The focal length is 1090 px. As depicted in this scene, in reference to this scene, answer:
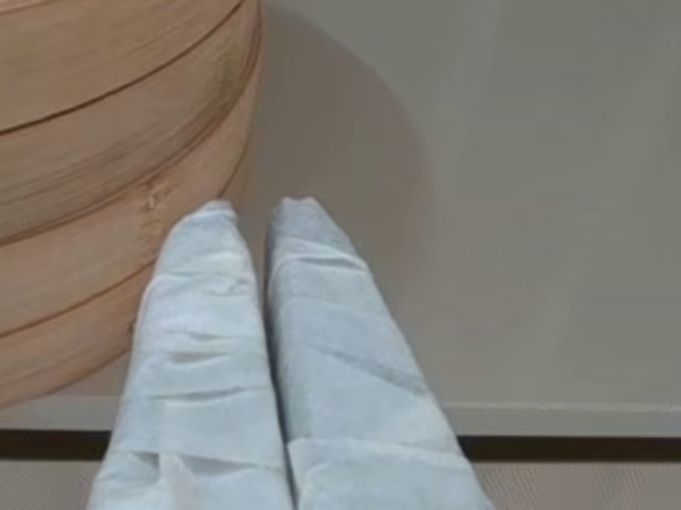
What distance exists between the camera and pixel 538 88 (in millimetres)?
481

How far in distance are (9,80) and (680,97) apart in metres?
0.333

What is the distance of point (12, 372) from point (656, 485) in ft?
0.711

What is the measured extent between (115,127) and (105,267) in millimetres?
48

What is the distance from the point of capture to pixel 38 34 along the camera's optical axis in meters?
0.238

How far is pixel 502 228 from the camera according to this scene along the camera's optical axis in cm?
41.5

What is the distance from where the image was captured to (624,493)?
38.3 centimetres

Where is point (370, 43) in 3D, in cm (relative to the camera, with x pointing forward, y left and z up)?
(48.8, -1.1, 9.3)

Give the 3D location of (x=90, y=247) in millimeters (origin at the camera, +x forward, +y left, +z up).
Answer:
(294, 69, 2)

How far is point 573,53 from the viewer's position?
0.504 metres

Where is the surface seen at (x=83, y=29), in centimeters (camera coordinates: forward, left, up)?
(24.7, 6.0, 5.2)

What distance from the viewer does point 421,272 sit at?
0.392m

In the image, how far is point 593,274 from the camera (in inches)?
15.99

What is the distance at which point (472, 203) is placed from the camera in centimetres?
42.3

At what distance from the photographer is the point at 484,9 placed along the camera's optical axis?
0.519 meters
